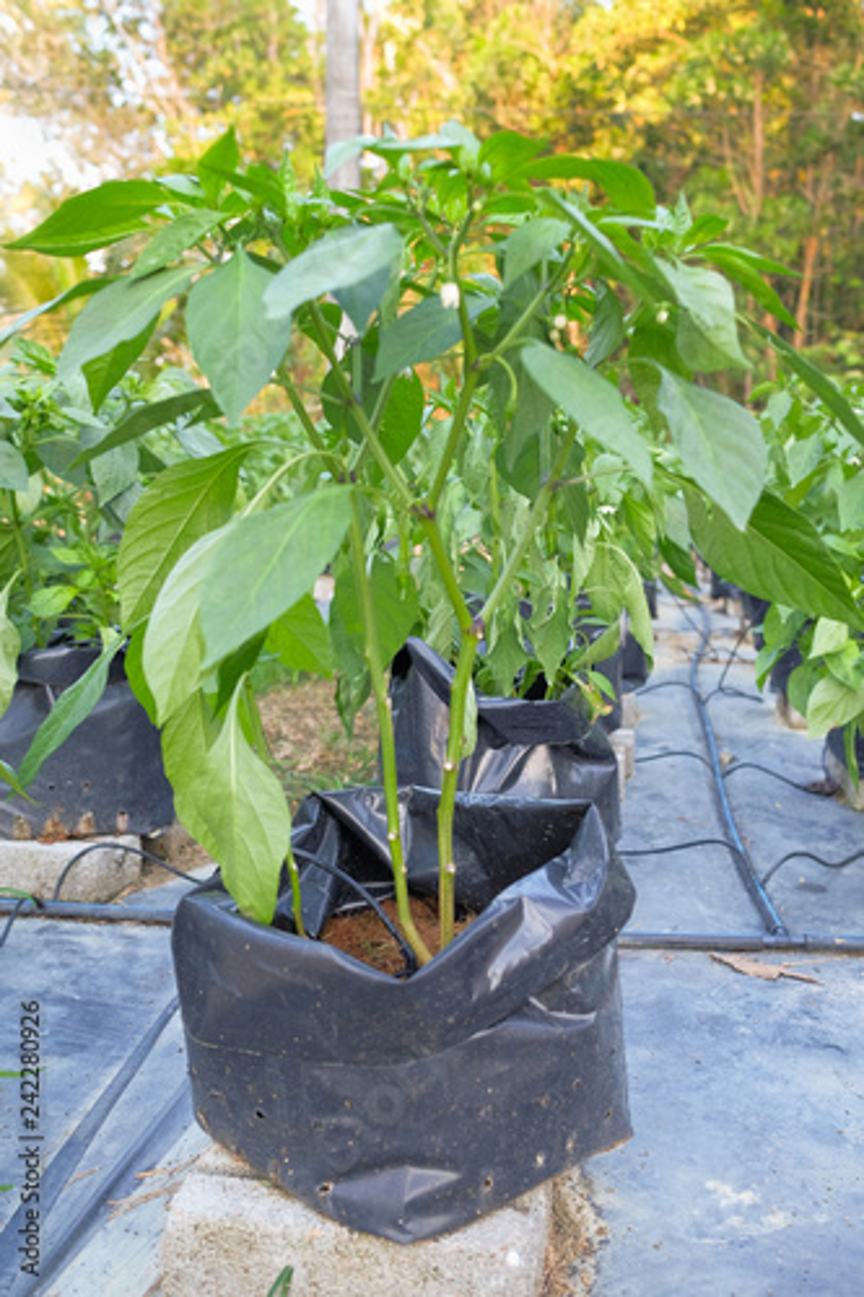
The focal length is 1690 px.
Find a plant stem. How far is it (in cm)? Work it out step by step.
Position in the image: (387, 732)
Opposite edges: (356, 494), (419, 961)
Size in pixels = sqrt((419 - 356)**2 + (961 - 494)**2) = 471 px
True size ~ 27.0 cm
Depth = focal length * true size / size in pixels = 1690 * 27.0 / 471 = 96.9 cm
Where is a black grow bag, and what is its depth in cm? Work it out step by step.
Position in the image: (419, 1041)
Opposite edges: (201, 1119), (616, 958)
Size in pixels = sqrt((616 - 201)**2 + (1119 - 958)**2) = 445 px
True size ~ 25.5 cm
Depth = focal length * true size / size in pixels = 1690 * 25.5 / 445 = 96.8 cm
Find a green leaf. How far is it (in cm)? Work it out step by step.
Position in the image: (229, 802)
Opposite edges: (190, 699), (271, 919)
Size in pixels = sqrt((271 - 190)**2 + (919 - 699)**2) = 234 px
True size ~ 12.3 cm
Depth = focal length * true size / size in pixels = 1690 * 12.3 / 234 = 88.8 cm
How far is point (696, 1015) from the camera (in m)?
1.332
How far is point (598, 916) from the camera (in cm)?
99.2
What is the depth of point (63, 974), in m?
1.420
